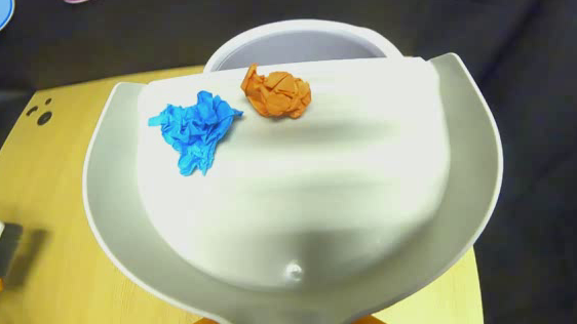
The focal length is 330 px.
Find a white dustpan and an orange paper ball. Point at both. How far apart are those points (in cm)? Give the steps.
White dustpan: pixel (296, 194), depth ~ 16.4 cm
Orange paper ball: pixel (276, 90), depth ~ 17.5 cm
Offset across the image ~ 6.3 cm
Depth offset = 17.5 - 16.4 = 1.1 cm
Straight-line distance = sqrt(offset across the image**2 + depth offset**2) = sqrt(6.3**2 + 1.1**2) = 6.4 cm
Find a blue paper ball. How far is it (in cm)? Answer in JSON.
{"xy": [195, 127], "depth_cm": 17.7}
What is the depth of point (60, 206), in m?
0.349
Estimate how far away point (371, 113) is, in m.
0.172
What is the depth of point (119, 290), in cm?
29.6
